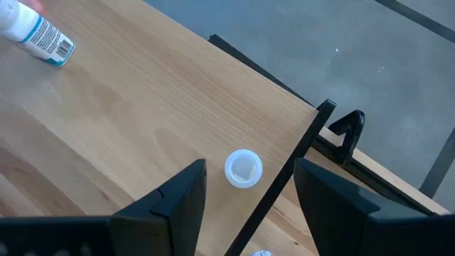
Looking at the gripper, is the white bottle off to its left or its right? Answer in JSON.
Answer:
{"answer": "left"}
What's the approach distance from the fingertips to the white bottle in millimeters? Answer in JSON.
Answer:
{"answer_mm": 151}
